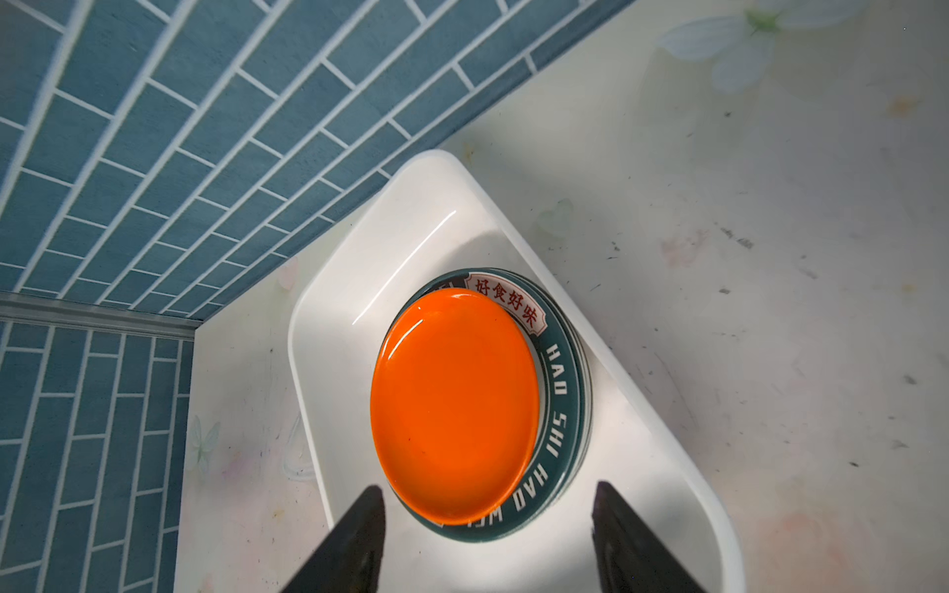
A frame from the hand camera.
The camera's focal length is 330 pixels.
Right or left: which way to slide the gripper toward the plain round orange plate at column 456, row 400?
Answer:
Left
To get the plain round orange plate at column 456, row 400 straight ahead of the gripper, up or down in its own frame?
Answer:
Down
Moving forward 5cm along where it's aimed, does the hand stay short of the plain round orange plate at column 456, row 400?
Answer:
Yes
